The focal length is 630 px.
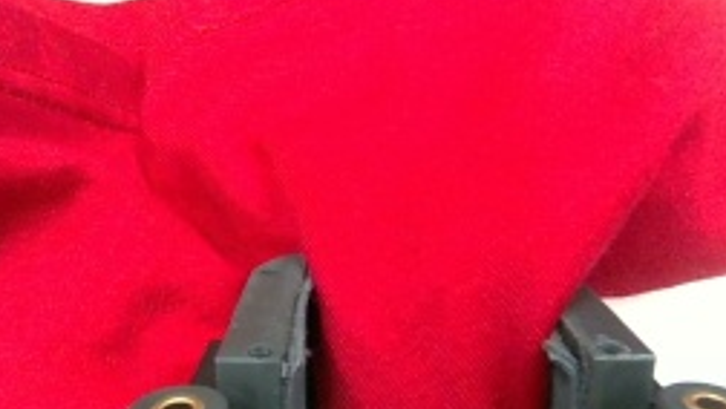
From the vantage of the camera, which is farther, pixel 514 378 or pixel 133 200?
pixel 133 200

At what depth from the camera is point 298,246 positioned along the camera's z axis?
11.5cm

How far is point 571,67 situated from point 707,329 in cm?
9.4

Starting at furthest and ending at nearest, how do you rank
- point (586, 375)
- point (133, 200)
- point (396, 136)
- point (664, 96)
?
point (133, 200) > point (396, 136) > point (664, 96) > point (586, 375)

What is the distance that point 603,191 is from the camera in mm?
95

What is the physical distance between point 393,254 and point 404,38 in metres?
0.07

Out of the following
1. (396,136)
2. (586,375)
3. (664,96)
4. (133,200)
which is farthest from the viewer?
(133,200)

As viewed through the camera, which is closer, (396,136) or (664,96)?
(664,96)

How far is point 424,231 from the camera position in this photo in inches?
3.86

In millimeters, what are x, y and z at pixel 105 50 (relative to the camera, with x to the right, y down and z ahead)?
(-63, -37, 155)

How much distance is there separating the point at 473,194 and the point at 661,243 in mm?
37

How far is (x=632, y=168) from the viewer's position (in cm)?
9.6

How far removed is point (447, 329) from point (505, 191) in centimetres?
2.6

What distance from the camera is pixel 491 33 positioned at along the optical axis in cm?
14.1

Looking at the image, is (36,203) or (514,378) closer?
(514,378)

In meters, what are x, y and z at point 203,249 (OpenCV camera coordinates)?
(-0.035, 0.010, 0.138)

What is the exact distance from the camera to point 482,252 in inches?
3.69

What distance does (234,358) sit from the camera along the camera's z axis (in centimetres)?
7.2

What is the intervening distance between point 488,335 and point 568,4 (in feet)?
0.25

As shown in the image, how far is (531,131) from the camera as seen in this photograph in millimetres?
109

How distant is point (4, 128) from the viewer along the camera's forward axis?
14.1 cm

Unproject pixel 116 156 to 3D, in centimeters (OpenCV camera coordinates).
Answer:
(-6.1, -1.2, 15.4)

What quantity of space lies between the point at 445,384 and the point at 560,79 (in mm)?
62
